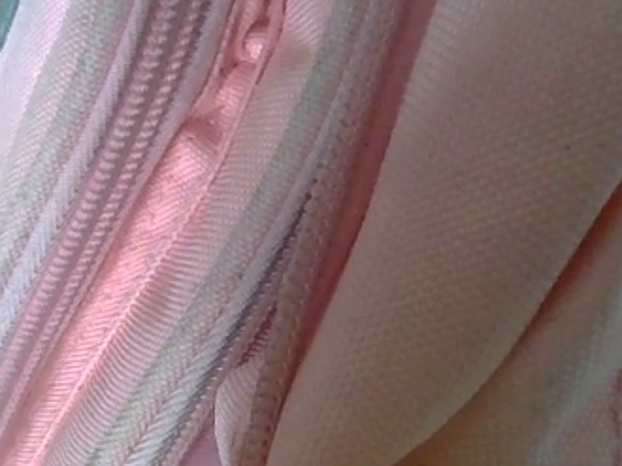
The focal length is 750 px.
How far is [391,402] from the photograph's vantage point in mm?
74

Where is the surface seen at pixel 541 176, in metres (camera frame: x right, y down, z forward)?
(0.021, -0.005, 0.072)

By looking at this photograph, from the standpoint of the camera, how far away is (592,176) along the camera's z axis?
0.072 metres

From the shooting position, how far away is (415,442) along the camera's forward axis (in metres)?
0.077

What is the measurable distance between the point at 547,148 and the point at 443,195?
1.0 cm

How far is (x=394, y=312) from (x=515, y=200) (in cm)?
1.6

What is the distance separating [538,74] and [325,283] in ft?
0.098

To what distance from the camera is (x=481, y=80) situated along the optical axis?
0.242ft

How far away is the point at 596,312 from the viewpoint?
0.261ft

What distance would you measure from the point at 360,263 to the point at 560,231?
0.063 feet

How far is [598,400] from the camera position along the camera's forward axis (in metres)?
0.088

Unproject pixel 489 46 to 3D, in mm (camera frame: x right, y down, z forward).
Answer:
(17, -18, 74)

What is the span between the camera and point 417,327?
74 mm

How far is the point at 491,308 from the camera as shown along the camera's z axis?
0.243 ft

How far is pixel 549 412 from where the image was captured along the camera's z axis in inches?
3.21

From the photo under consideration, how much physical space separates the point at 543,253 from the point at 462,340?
0.037ft

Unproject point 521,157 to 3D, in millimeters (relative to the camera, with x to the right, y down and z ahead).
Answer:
(20, -7, 72)

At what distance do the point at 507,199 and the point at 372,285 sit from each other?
1.5cm
